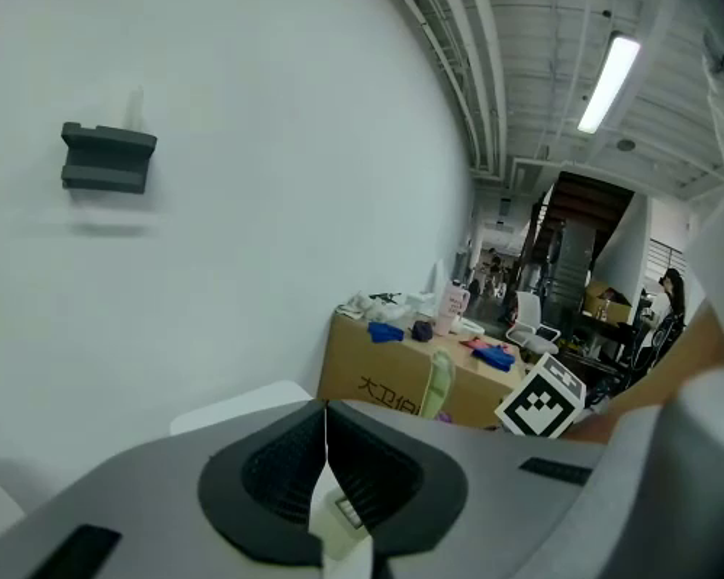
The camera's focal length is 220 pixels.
In terms of distance from the camera, by what margin does the point at <243, 237> exceed the point at <134, 214>, in mm?
Approximately 228mm.
Does the point at <144, 333> fall at a range of less than 700mm from the camera? (Y/N)
Y.
Does the point at <402, 334> lie farther from the camera than the point at <150, 232>? (Y/N)
Y.
How far away from the viewer does the point at <344, 111> sit, in mm?
Approximately 662mm.
What's the range from the camera to the point at <286, 243>, in mm?
Approximately 622mm.
